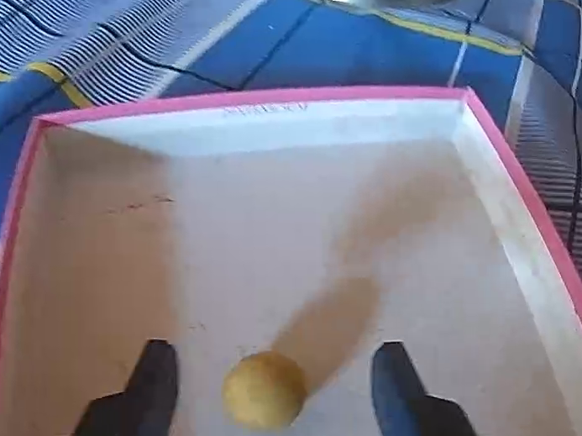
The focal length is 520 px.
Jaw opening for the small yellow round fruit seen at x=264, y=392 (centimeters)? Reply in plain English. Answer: My estimate is 2.4 centimetres.
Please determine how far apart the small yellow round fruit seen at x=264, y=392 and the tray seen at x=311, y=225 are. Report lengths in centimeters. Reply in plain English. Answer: I get 7.9 centimetres.
